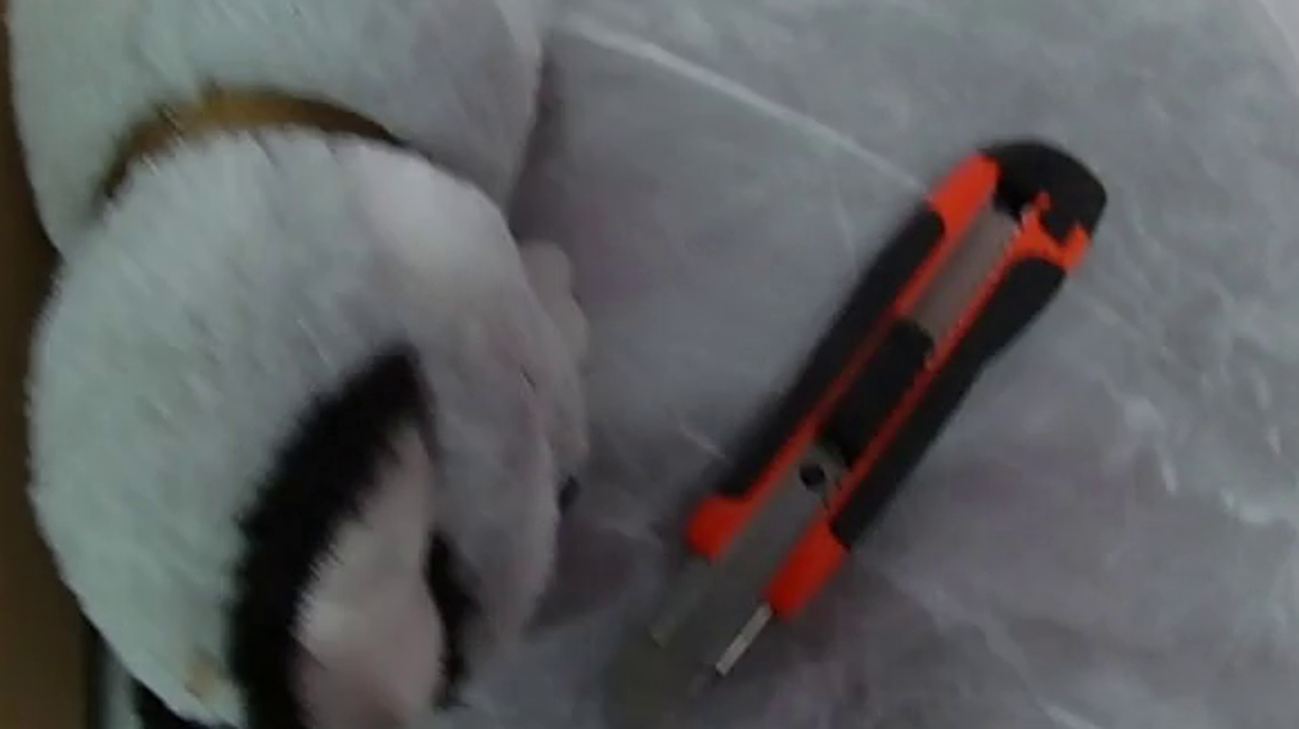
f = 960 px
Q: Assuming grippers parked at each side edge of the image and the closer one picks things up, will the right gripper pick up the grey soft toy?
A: no
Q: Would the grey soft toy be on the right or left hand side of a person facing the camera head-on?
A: right
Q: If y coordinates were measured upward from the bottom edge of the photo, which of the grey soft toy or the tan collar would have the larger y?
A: the tan collar
